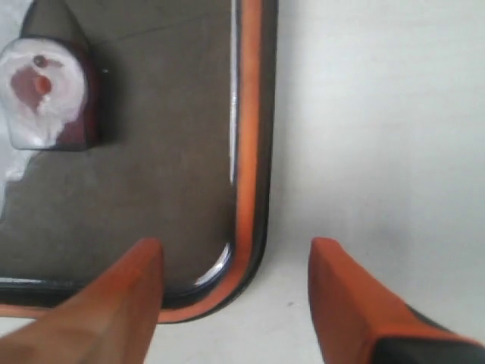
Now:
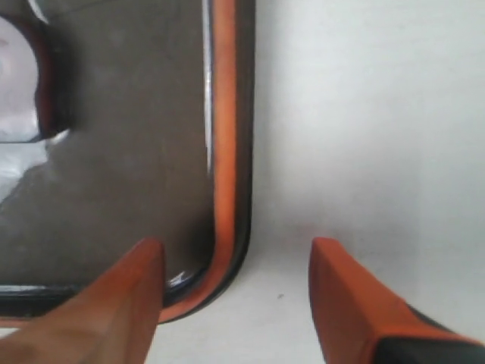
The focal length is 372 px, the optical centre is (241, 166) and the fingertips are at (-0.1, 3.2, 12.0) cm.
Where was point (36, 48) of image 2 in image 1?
[87, 69]
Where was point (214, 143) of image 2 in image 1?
[237, 158]
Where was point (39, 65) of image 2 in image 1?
[88, 84]
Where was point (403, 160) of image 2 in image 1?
[401, 175]
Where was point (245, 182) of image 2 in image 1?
[264, 192]
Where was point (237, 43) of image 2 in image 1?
[261, 74]
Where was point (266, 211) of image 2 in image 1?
[280, 223]
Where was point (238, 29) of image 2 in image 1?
[262, 62]
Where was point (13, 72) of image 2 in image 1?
[65, 89]
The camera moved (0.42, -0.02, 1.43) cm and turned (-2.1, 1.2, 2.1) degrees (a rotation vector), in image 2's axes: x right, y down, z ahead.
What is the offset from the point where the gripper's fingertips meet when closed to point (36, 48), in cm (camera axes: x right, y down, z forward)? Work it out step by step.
In image 1: (87, 69)
Lens distortion: small
Without the rotation = (87, 69) rotated by (2.1, -1.2, -2.1) degrees = (72, 59)
Disparity in x = 72 - 36 = 36 px
Pixels from centre = 72 - 241 = -169 px
Depth = (focal length · move right - pixels from centre · move ahead) / disparity = (372 · 0.42 - (-169) · 1.43) / 36 = (156.24 - (-241.67)) / 36 = 397.91 / 36 = 11.1 cm
Right of the camera = (x - centre x) · depth / focal length = (36 - 241) · 11.1 / 372 = -6.1 cm
Down from the camera = (y - centre y) · depth / focal length = (48 - 166) · 11.1 / 372 = -3.5 cm
From the fingertips = (right, down, depth) - fingertips = (-6.1, -3.5, 11.1) - (-0.1, 3.2, 12.0) = (-6.0, -6.7, -0.9) cm
Is that point where the fingertips would close? no
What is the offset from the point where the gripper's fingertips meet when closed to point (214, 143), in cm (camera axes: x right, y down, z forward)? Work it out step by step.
In image 1: (237, 158)
Lens distortion: small
Without the rotation = (237, 158) rotated by (2.1, -1.2, -2.1) degrees = (229, 145)
Disparity in x = 229 - 214 = 15 px
Pixels from centre = 229 - 241 = -12 px
Depth = (focal length · move right - pixels from centre · move ahead) / disparity = (372 · 0.42 - (-12) · 1.43) / 15 = (156.24 - (-17.16)) / 15 = 173.4 / 15 = 11.6 cm
Right of the camera = (x - centre x) · depth / focal length = (214 - 241) · 11.6 / 372 = -0.8 cm
Down from the camera = (y - centre y) · depth / focal length = (143 - 166) · 11.6 / 372 = -0.7 cm
From the fingertips = (right, down, depth) - fingertips = (-0.8, -0.7, 11.6) - (-0.1, 3.2, 12.0) = (-0.7, -3.9, -0.4) cm
Is that point where the fingertips would close? no
